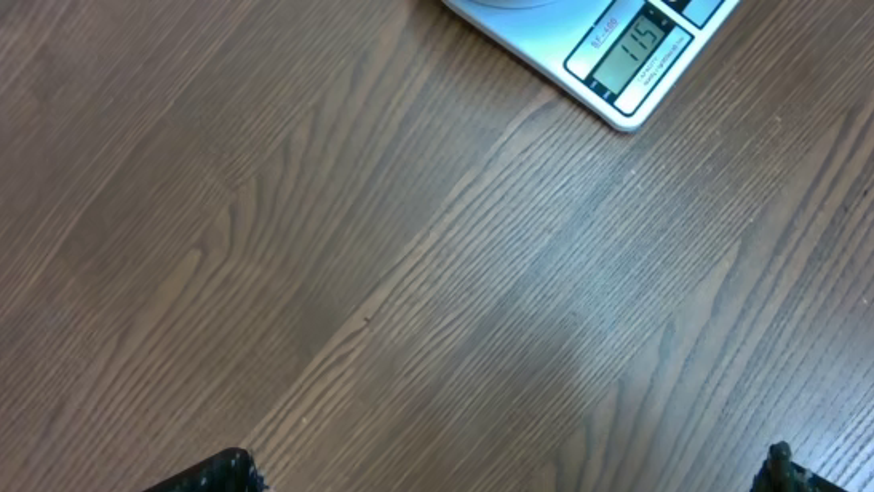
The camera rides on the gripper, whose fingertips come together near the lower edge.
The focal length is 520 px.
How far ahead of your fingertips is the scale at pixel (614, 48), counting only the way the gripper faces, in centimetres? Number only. 29.2
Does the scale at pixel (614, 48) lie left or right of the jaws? right
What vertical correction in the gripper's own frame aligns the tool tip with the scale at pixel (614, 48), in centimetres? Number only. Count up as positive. 6.5
